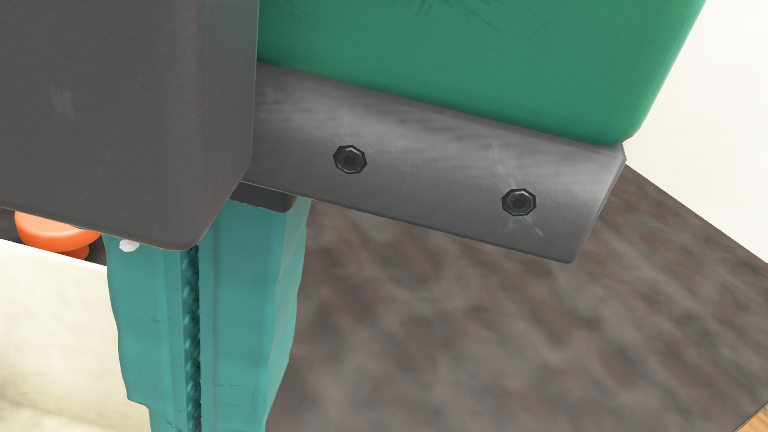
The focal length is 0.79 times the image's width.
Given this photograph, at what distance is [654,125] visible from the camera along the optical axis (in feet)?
5.91

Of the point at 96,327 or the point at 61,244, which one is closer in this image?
the point at 96,327

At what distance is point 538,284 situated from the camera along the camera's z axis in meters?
0.56

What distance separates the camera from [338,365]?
0.45 meters

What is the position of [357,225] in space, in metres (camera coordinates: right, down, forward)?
(-0.025, 0.009, 0.571)

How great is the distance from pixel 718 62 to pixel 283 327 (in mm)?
1781

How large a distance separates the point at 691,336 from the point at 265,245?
1.735 ft

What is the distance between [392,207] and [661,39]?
1.59 inches

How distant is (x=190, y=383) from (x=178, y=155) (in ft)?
0.33

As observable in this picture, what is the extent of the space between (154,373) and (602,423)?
1.288 ft

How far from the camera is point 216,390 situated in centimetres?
14.2

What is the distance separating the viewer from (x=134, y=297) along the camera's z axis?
0.417ft

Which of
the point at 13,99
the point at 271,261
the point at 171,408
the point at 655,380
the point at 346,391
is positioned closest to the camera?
the point at 13,99

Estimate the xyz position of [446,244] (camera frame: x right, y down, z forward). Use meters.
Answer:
(0.059, 0.027, 0.574)

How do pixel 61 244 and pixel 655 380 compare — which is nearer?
pixel 61 244

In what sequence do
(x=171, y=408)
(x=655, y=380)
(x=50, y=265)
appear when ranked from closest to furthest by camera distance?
1. (x=171, y=408)
2. (x=50, y=265)
3. (x=655, y=380)

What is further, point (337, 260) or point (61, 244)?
point (337, 260)

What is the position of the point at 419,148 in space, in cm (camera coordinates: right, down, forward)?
(0.5, -0.9, 8.1)

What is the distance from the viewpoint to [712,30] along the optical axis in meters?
1.60

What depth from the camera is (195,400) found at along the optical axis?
0.16 m

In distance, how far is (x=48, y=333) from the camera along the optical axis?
9.22 inches

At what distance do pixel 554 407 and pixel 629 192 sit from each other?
345 mm

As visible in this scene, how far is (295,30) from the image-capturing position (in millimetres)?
73
